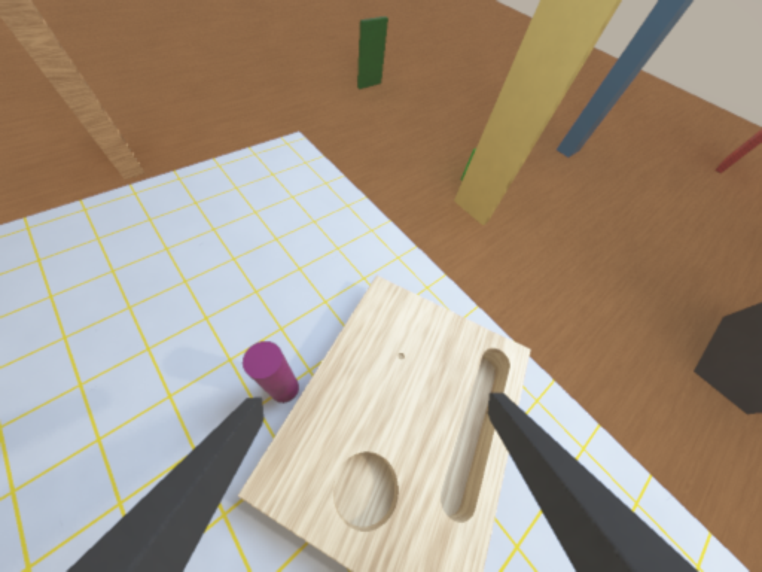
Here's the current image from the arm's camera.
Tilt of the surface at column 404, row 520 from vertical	90 degrees
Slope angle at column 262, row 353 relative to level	0 degrees
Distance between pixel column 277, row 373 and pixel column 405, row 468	0.087 m
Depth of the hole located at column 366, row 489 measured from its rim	0.014 m
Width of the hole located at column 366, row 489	0.034 m
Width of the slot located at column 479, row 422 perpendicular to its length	0.019 m
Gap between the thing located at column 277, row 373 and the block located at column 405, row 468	0.008 m
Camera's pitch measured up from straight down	32 degrees
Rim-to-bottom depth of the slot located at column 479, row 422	0.022 m
